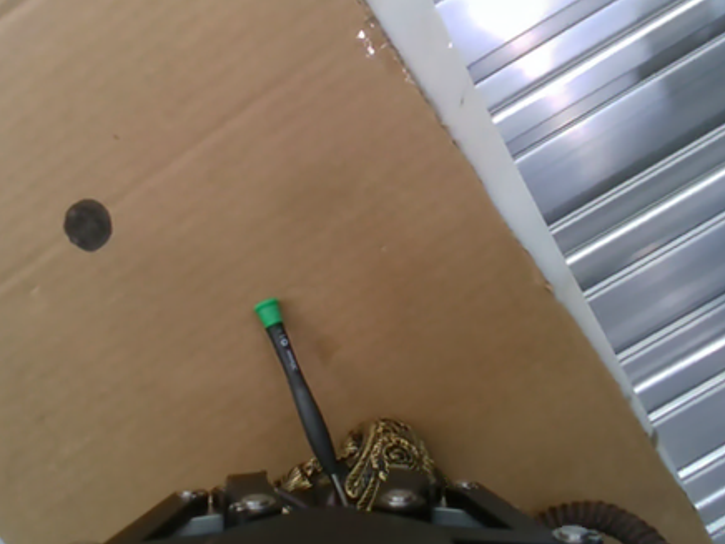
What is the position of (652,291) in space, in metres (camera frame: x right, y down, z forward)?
(0.145, 0.010, 0.381)

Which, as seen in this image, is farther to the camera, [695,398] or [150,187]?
[695,398]

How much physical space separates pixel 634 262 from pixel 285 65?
0.195 meters

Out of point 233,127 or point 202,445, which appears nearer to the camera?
point 233,127

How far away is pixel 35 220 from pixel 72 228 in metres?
0.016

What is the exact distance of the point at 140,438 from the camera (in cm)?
35.8

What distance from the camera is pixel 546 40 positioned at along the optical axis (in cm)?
34.6

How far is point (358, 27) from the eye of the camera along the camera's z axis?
1.073 feet

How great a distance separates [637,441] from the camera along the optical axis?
392 millimetres

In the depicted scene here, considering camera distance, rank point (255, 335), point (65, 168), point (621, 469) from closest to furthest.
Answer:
point (65, 168) → point (255, 335) → point (621, 469)

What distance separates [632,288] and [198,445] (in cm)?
22.7

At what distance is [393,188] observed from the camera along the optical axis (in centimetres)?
34.5

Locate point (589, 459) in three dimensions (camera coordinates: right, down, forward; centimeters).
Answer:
(11.6, 9.6, 38.9)

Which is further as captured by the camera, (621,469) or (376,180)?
(621,469)

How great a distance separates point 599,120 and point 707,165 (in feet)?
0.196

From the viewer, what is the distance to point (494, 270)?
0.360 metres

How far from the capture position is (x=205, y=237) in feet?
1.112

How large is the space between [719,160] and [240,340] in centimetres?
24.5

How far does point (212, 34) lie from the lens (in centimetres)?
31.9

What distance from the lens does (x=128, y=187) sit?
330 millimetres

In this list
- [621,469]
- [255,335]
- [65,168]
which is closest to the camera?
[65,168]

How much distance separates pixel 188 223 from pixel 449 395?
15.1 centimetres

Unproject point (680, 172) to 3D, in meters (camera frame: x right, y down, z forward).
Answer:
(0.153, -0.048, 0.368)
